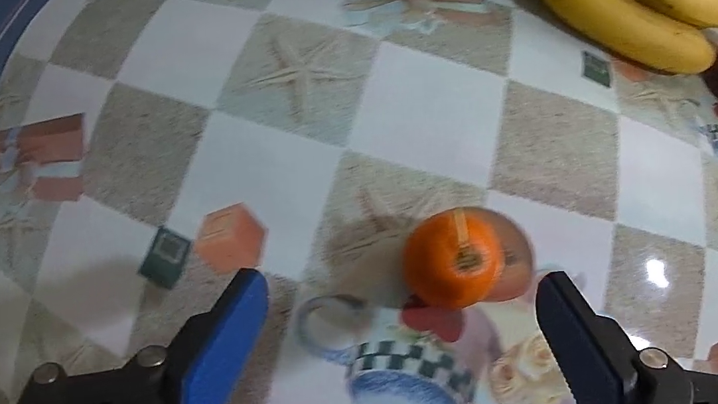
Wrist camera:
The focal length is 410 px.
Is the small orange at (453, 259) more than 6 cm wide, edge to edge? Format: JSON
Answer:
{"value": false}
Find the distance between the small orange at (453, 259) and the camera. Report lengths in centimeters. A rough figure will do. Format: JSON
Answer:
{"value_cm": 14}
